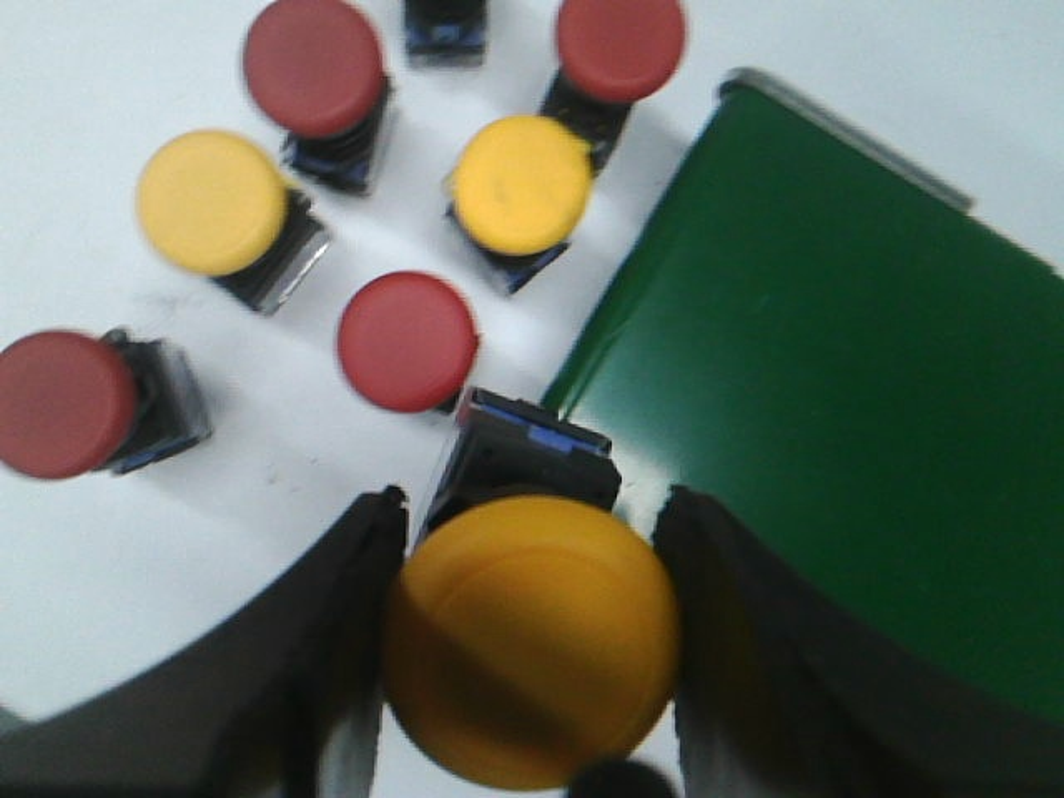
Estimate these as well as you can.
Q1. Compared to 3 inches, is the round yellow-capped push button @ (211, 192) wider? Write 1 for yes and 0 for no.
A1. 0

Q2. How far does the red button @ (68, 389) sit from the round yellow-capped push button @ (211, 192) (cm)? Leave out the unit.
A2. 6.2

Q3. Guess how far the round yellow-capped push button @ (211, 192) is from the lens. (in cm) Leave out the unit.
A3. 21.7

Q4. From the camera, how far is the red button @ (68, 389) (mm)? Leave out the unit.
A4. 210

